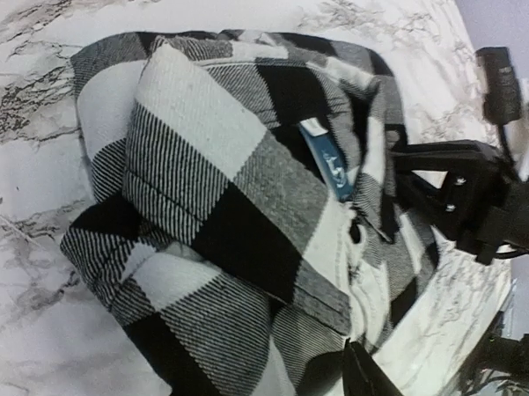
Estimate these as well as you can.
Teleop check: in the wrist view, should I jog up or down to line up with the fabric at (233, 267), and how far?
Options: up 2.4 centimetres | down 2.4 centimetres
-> up 2.4 centimetres
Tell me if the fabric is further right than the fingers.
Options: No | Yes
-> No
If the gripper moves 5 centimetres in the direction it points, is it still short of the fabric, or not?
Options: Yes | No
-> No
